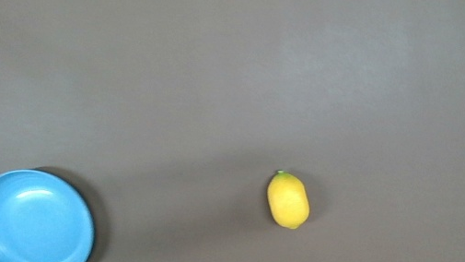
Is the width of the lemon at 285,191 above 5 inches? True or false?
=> false
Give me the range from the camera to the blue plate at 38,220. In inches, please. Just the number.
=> 23.1
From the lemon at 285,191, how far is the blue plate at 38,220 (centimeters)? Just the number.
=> 41.8
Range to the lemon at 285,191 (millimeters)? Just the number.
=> 534
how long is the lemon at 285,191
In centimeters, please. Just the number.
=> 8.9
